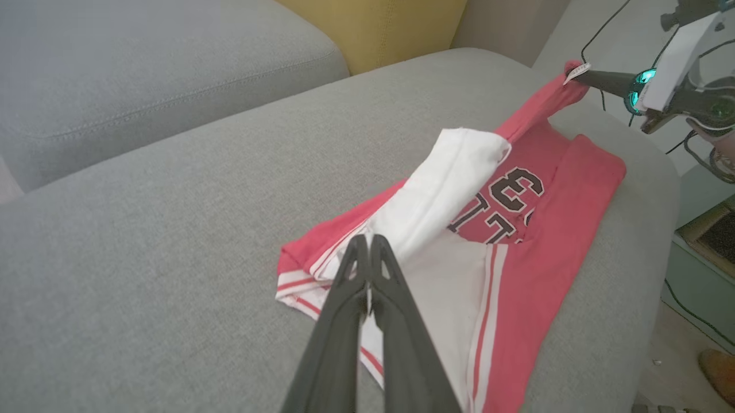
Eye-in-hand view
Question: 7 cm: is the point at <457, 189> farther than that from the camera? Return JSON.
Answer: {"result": true}

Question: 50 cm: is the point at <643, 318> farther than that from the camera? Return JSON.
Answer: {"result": false}

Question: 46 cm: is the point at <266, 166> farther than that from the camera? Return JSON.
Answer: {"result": false}

